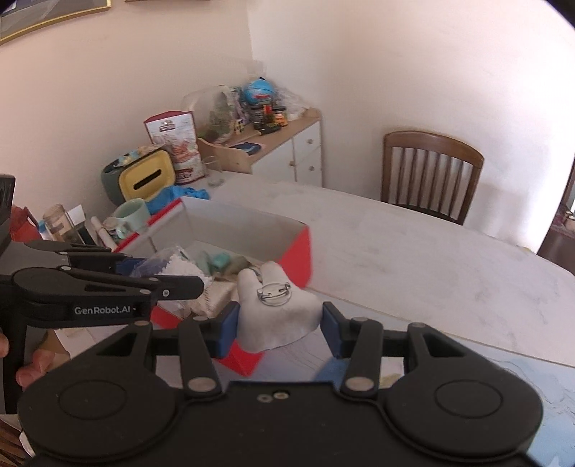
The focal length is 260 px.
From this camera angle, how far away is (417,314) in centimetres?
36.5

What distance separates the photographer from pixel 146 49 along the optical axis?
0.634 m

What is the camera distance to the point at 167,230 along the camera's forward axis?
482 millimetres

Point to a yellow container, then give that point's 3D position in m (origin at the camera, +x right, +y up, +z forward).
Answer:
(147, 179), at (-0.370, 0.180, 0.656)

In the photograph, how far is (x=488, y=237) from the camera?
0.467 m

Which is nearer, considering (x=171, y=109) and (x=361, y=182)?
(x=171, y=109)

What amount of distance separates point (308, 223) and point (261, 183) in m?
0.232

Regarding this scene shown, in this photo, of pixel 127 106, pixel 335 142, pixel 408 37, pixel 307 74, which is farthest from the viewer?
pixel 335 142

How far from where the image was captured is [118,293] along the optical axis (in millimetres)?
128

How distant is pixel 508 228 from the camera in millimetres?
972

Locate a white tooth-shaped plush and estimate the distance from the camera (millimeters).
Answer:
(277, 315), 126 millimeters

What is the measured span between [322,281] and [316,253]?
0.070 metres

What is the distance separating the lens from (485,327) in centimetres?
32.0

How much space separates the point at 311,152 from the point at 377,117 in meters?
0.349

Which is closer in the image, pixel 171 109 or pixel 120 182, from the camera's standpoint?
pixel 120 182

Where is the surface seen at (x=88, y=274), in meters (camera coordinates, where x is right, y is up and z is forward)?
(-0.117, -0.018, 0.130)

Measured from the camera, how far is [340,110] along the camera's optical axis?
110.2cm

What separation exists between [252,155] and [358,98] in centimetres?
59.9

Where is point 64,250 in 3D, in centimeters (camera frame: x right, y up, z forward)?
(-17.6, -0.4, 16.5)
